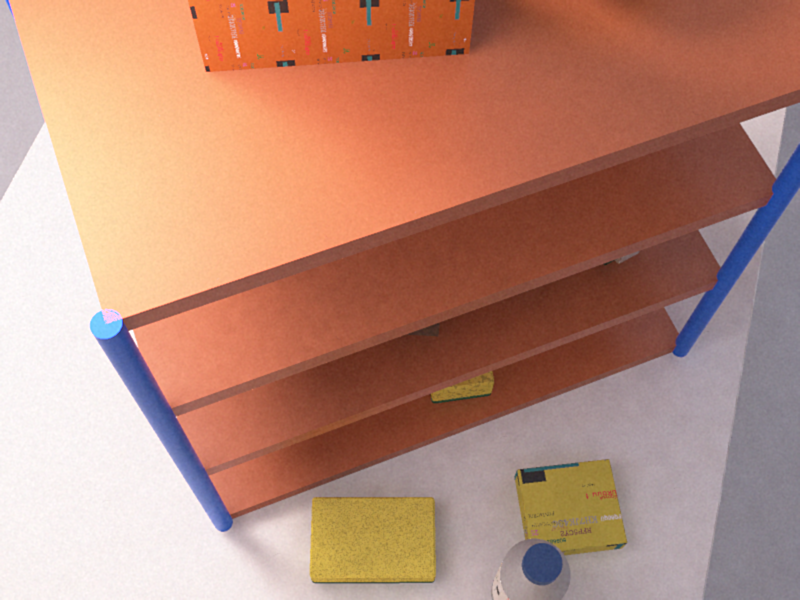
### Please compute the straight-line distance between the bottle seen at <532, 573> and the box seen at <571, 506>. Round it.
0.15 m

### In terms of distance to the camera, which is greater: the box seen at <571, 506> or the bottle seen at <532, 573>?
The box

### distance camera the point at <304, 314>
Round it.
0.70 m

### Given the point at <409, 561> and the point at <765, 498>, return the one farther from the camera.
The point at <765, 498>

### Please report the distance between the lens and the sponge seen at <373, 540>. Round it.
0.90 m

